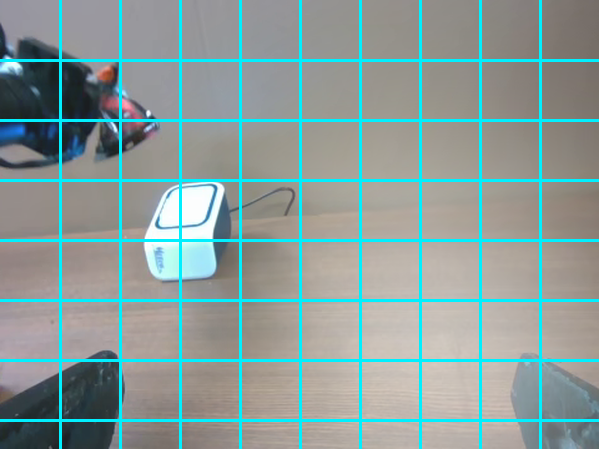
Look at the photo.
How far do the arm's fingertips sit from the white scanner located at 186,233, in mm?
427 mm
